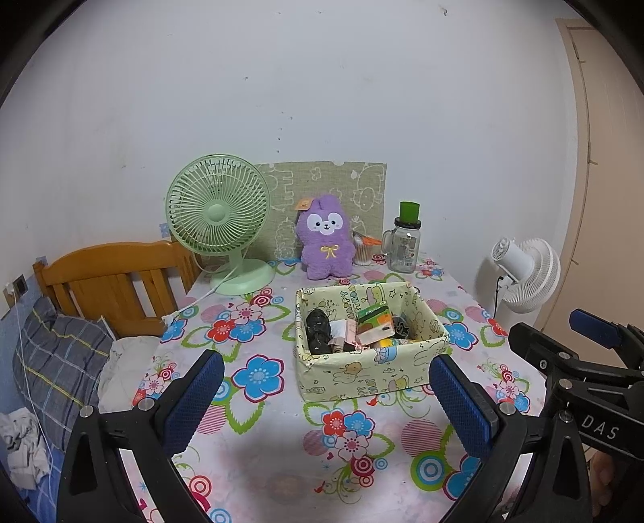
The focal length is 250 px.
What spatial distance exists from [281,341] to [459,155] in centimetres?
75.4

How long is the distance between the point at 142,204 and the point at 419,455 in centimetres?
88.0

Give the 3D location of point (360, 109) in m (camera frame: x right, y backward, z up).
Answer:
(0.098, -0.553, 0.470)

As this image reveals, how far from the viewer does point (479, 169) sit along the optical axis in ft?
2.184

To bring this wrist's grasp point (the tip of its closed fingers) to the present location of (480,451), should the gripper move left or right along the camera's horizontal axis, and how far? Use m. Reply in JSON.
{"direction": "right", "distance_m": 0.053}

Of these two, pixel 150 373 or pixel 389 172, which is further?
pixel 389 172

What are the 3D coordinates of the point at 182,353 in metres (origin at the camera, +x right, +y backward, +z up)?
(-0.263, -0.390, -0.132)

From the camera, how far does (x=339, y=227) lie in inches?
24.36

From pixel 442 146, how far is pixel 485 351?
0.605 metres

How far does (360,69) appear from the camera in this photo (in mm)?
490

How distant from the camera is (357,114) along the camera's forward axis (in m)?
0.560

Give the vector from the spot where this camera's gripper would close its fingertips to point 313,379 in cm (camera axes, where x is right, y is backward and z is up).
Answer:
(-1.3, -14.7, -8.1)

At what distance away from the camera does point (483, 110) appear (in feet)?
1.832

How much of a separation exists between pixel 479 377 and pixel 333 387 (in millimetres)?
250

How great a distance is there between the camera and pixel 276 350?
41.2 centimetres

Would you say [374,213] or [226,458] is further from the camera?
[374,213]

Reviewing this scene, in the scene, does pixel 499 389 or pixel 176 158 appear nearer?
pixel 499 389

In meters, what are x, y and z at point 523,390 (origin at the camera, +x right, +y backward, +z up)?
(0.335, -0.284, -0.184)

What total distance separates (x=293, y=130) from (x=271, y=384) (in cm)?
59.7

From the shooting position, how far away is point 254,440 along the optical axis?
0.260 m

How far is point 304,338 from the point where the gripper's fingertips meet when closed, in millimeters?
186

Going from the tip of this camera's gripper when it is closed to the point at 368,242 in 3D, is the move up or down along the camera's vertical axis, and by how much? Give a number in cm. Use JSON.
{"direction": "up", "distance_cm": 13.6}

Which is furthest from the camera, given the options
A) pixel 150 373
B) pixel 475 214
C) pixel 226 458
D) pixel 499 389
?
pixel 475 214

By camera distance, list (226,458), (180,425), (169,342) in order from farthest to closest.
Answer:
(169,342) → (226,458) → (180,425)

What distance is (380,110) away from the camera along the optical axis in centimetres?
55.9

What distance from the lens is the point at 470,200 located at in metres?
0.717

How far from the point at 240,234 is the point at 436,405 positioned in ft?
1.523
